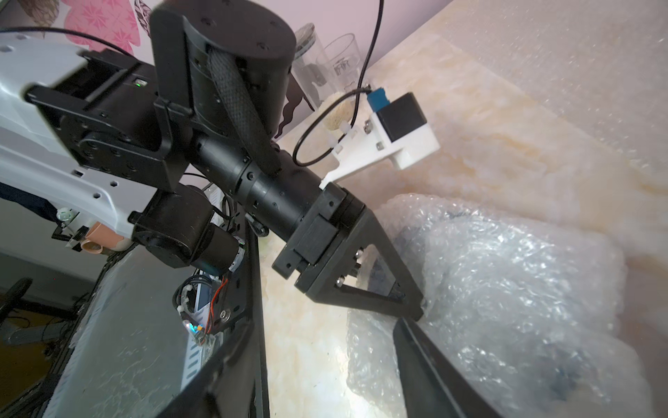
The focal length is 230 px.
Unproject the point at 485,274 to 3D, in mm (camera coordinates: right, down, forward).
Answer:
(105, 44, 153)

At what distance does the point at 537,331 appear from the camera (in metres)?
0.13

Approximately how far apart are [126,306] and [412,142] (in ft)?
2.18

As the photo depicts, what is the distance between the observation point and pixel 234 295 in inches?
13.32

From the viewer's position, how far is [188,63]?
4.88 inches

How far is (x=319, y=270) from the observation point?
0.15 metres

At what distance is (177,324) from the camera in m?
0.39

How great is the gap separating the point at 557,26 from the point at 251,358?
0.50m

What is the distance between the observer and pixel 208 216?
32.4cm

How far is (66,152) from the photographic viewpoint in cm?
16.1

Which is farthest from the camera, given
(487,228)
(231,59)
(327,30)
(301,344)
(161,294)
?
(327,30)

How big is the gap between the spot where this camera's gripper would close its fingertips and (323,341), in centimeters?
17.2

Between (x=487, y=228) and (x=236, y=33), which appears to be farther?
(x=487, y=228)

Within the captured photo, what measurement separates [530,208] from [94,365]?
2.424ft

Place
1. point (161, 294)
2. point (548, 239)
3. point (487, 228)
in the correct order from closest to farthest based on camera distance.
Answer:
point (548, 239) → point (487, 228) → point (161, 294)

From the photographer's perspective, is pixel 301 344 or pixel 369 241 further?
pixel 301 344

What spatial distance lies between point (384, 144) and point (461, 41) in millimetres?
394

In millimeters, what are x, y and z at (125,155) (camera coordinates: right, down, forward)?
(-133, -29, 155)

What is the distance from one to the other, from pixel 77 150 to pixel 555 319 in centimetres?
31.2

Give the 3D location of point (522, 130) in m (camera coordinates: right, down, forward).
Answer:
(0.218, -0.075, 0.259)

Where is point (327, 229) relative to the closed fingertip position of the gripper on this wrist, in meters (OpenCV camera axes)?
(0.000, -0.035, 0.052)

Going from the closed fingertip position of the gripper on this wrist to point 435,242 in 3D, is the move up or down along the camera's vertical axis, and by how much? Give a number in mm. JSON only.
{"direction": "up", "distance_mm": 22}

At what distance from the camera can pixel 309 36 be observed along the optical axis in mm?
373

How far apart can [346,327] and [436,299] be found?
4.33 inches

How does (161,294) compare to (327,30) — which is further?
(327,30)

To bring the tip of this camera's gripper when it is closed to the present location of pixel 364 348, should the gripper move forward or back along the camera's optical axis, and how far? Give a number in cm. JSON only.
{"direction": "forward", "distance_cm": 7.9}

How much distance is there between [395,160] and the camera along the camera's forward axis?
180 mm
